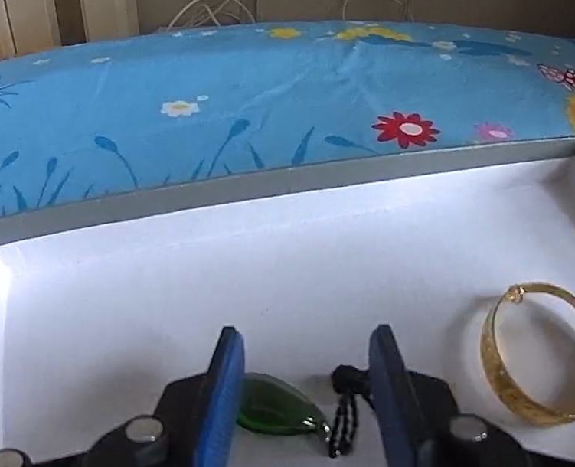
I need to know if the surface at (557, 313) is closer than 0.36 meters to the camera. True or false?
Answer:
true
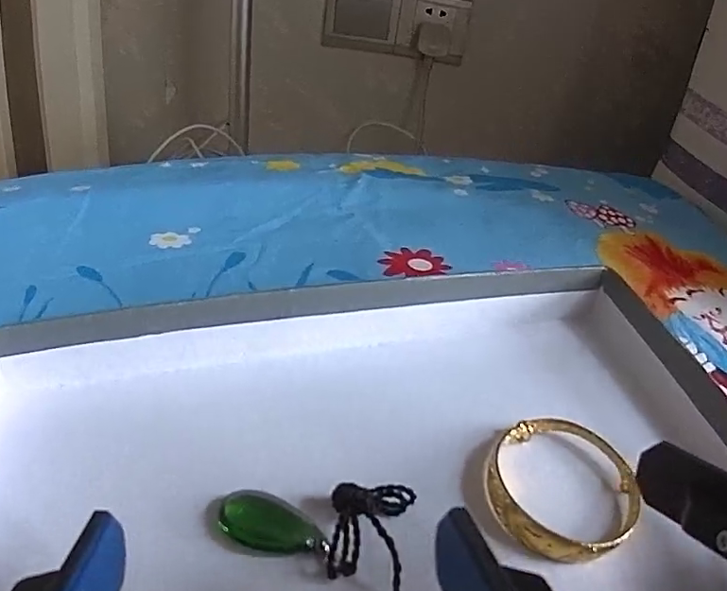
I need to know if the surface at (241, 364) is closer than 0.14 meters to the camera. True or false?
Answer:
false
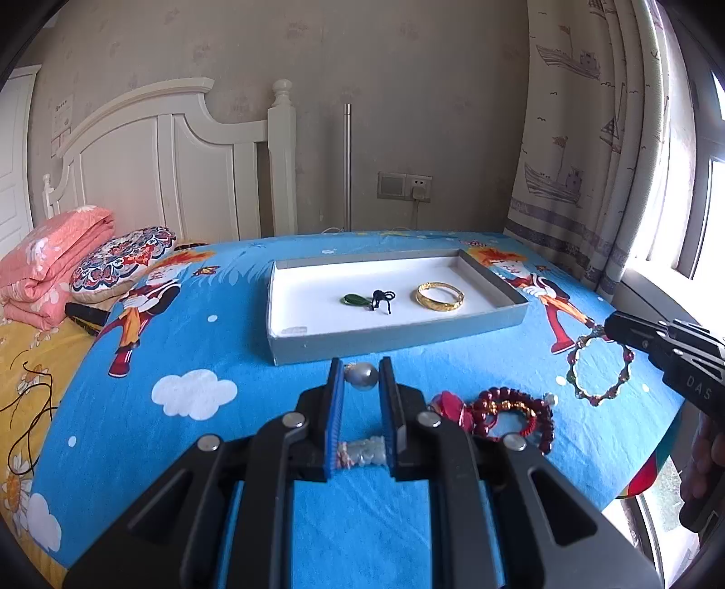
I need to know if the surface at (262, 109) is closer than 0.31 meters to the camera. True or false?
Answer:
false
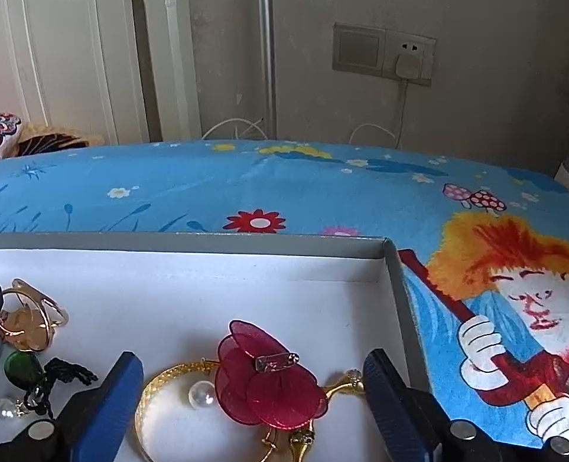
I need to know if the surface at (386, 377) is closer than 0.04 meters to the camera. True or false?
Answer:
false
